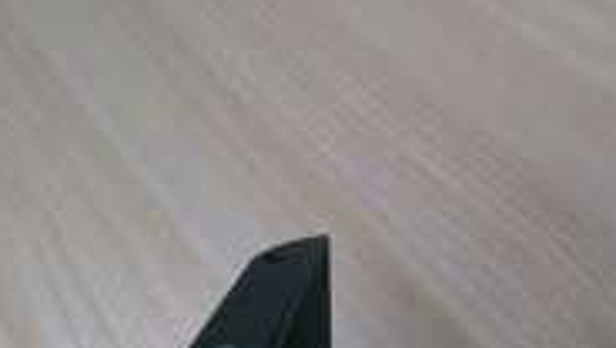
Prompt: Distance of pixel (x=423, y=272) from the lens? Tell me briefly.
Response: Approximately 128 mm.

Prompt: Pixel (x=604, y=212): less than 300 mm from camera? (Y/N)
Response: Y

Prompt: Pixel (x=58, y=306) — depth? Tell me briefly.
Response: Somewhere near 154 mm.

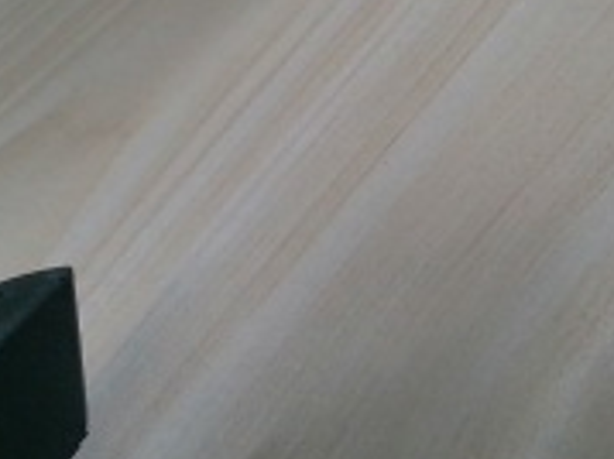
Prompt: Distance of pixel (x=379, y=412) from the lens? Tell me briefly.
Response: Approximately 121 mm.

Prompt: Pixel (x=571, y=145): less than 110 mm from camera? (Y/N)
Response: N

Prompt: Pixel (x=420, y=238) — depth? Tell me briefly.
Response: Somewhere near 136 mm.

